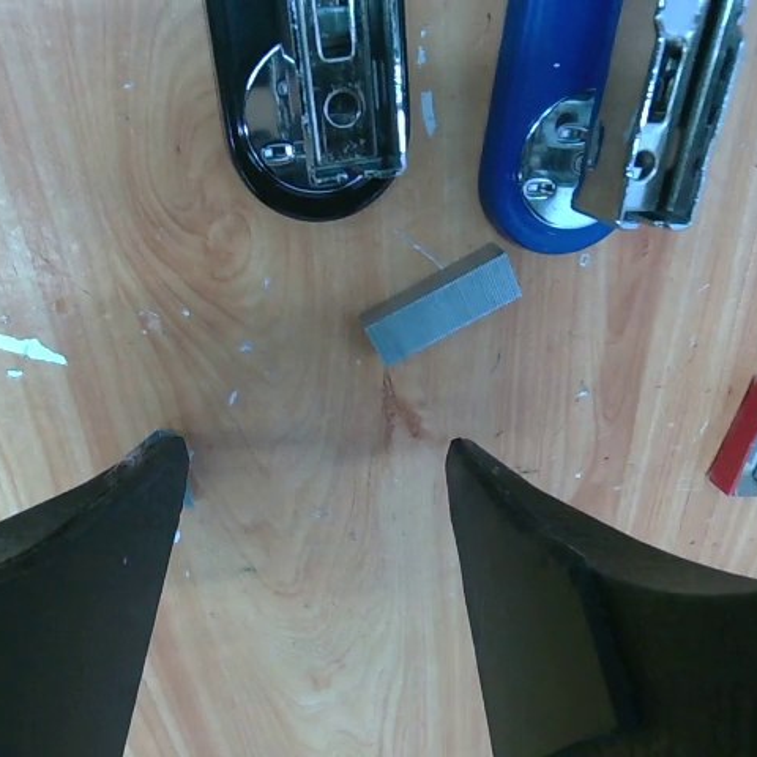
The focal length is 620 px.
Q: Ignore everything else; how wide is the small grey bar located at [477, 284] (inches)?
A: Close to 0.5 inches.
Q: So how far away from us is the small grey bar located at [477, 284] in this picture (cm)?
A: 14.1 centimetres, roughly.
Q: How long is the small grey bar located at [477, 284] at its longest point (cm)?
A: 3.6 centimetres end to end.
